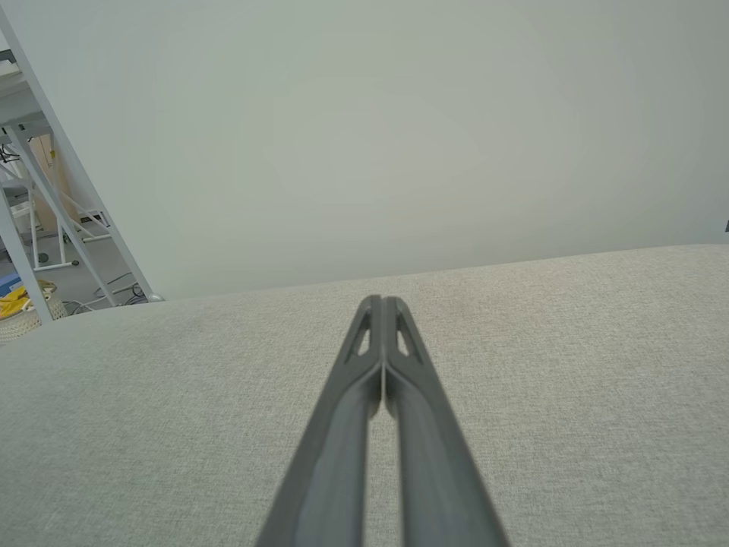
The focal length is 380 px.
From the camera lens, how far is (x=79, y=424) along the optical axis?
33.6 centimetres

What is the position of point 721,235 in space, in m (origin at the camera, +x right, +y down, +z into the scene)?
(0.578, -0.061, 0.573)

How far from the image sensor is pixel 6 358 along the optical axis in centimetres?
50.7

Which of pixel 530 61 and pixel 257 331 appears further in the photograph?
pixel 530 61

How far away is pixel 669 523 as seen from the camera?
0.180 meters

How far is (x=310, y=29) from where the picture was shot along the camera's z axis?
53.3cm

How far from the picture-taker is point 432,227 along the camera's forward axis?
2.161ft

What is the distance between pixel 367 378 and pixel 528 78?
577mm

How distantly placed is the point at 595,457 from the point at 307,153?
1.881ft

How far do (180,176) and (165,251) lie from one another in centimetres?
19.3

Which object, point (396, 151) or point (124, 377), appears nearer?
point (124, 377)

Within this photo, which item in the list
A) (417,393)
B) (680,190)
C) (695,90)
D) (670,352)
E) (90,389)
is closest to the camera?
(417,393)

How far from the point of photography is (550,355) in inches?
11.51

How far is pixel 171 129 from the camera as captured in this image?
657 millimetres

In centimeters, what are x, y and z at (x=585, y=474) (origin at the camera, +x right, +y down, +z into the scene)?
(12.8, 11.7, 21.0)

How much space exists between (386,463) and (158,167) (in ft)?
2.296

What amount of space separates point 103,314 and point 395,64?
0.587 meters

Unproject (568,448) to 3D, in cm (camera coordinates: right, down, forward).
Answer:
(12.6, 10.8, 22.5)

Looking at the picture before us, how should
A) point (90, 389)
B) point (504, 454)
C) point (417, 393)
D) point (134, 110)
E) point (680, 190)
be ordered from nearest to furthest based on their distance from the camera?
point (417, 393) → point (504, 454) → point (90, 389) → point (680, 190) → point (134, 110)

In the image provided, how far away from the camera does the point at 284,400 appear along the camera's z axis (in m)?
0.308

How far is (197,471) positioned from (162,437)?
58 mm

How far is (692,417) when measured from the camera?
22.4 cm

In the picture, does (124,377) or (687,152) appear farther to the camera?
(687,152)
